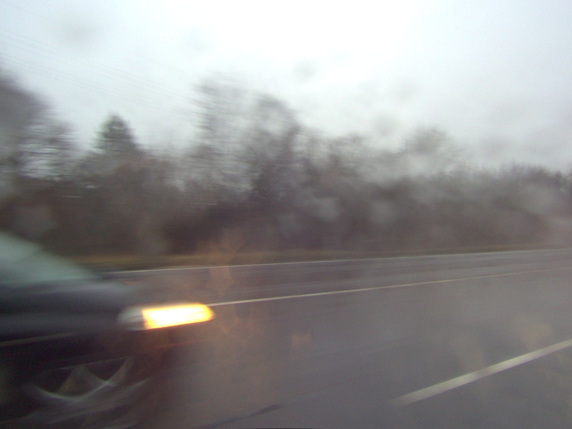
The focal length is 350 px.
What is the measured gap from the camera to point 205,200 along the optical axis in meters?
18.0

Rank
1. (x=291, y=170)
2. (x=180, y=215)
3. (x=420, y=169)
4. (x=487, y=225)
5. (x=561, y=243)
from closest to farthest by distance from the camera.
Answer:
(x=180, y=215), (x=291, y=170), (x=561, y=243), (x=487, y=225), (x=420, y=169)

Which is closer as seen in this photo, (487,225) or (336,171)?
(336,171)

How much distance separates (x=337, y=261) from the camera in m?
12.0

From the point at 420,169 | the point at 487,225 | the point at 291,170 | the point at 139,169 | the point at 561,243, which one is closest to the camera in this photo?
the point at 139,169

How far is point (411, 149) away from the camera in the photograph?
34539mm

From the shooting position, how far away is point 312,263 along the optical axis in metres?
11.3

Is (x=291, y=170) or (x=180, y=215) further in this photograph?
(x=291, y=170)

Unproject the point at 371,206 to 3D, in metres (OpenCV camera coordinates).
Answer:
(7.35, -0.69, 30.21)

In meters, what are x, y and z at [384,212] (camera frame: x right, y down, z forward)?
(9.13, -0.18, 32.79)

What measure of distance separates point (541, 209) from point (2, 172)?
4037 centimetres

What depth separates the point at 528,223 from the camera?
31003mm

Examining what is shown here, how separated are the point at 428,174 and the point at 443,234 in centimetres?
1131

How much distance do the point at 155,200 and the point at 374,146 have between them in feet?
51.9

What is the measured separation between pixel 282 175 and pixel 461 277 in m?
17.4

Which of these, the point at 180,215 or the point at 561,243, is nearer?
the point at 180,215

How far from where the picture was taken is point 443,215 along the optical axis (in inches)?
1069

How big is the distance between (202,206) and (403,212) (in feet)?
52.5

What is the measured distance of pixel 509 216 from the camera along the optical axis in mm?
33020

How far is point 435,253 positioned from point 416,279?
6.72 m

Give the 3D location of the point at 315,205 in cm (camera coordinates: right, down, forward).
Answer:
(180, -54, 2175)

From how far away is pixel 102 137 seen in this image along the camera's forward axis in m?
34.8

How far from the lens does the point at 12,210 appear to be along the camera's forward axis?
41.5ft
